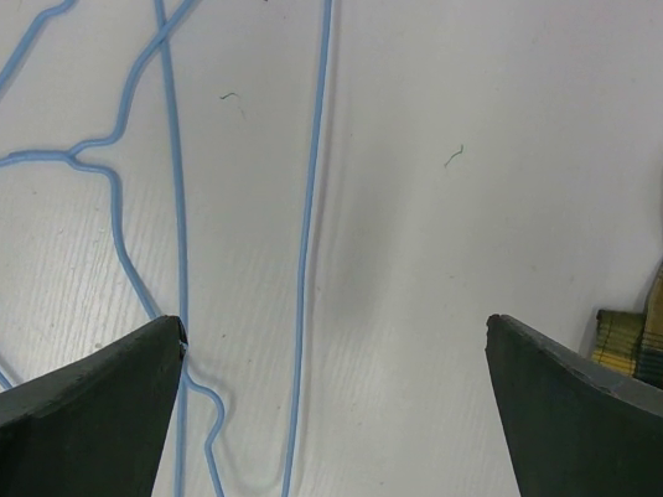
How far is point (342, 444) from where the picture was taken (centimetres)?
31.3 centimetres
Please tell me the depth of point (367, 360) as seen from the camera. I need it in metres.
0.314 metres
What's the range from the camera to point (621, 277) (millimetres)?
329 millimetres
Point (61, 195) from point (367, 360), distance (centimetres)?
19.6 centimetres
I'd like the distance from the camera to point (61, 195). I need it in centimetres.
29.8 centimetres
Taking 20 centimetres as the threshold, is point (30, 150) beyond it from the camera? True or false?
true
